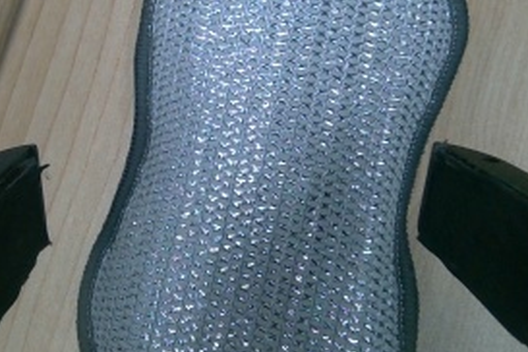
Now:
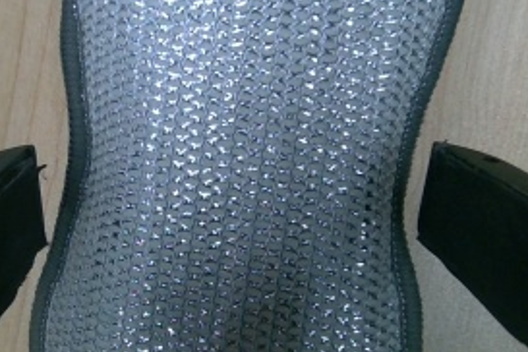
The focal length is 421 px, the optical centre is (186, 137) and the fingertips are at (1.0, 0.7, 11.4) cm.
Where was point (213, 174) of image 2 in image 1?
[249, 165]
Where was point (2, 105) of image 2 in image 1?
[79, 101]
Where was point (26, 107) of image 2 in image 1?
[98, 105]
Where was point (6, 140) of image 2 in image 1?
[78, 130]
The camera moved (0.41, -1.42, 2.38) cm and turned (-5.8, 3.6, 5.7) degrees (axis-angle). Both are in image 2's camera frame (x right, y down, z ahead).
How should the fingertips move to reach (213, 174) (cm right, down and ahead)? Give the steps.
In image 1: (249, 165)
Lens distortion: small
Corrected for the turn = (249, 165) rotated by (5.8, -3.6, -5.7) degrees = (222, 117)
Shift in y = 117 - 174 = -57 px
Pixels from centre = 117 - 137 = -20 px
Depth = (focal length * move down - pixels from centre * move ahead) / shift = (421 * (-1.42) - (-20) * 2.38) / (-57) = (-597.82 - (-47.6)) / (-57) = -550.22 / (-57) = 9.7 cm
Right of the camera = (x - centre x) * depth / focal length = (213 - 186) * 9.7 / 421 = 0.6 cm
Down from the camera = (y - centre y) * depth / focal length = (174 - 137) * 9.7 / 421 = 0.9 cm
Offset = (right, down, depth) - fingertips = (0.6, 0.9, 9.7) - (1.0, 0.7, 11.4) = (-0.4, 0.2, -1.7) cm
Would closing now pinch that exact spot? yes
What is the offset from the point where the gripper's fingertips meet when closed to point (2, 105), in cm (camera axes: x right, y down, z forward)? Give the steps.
In image 1: (79, 101)
Lens distortion: small
Corrected for the turn = (79, 101) rotated by (5.8, -3.6, -5.7) degrees = (43, 69)
Shift in x = 43 - 2 = 41 px
Pixels from centre = 43 - 186 = -143 px
Depth = (focal length * move right - pixels from centre * move ahead) / shift = (421 * 0.41 - (-143) * 2.38) / 41 = (172.61 - (-340.34)) / 41 = 512.95 / 41 = 12.5 cm
Right of the camera = (x - centre x) * depth / focal length = (2 - 186) * 12.5 / 421 = -5.5 cm
Down from the camera = (y - centre y) * depth / focal length = (105 - 137) * 12.5 / 421 = -1.0 cm
Offset = (right, down, depth) - fingertips = (-5.5, -1.0, 12.5) - (1.0, 0.7, 11.4) = (-6.5, -1.7, 1.1) cm
Would closing now pinch that exact spot? no
